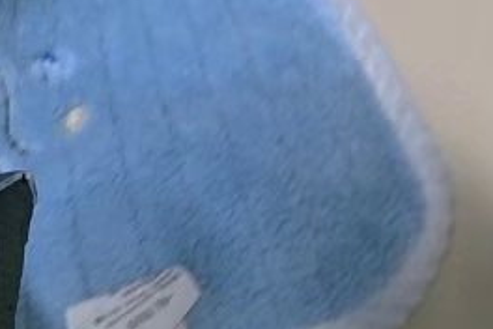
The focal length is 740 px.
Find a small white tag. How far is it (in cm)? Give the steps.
Location: (122, 328)
Opposite edges: (67, 321), (183, 316)
Span in pixels = sqrt((183 - 67)^2 + (321 - 316)^2) = 116 px
Real span ≈ 2.2 cm
Depth = focal length * real span / span in pixels = 740 * 2.2 / 116 = 14.0 cm
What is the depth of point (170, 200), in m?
0.16
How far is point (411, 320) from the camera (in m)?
0.15
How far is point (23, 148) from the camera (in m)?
0.16
